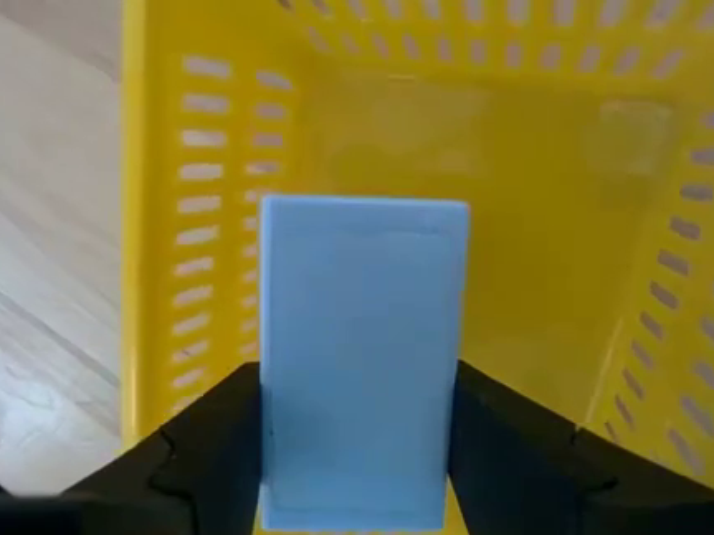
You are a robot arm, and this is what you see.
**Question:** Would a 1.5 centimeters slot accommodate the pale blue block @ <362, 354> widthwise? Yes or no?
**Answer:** no

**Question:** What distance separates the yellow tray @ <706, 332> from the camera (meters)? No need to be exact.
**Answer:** I'd estimate 0.10 meters.

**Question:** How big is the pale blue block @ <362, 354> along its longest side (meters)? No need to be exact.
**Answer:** 0.06 meters, roughly.

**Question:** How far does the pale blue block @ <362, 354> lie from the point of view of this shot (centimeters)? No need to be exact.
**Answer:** About 9 centimeters from the camera.

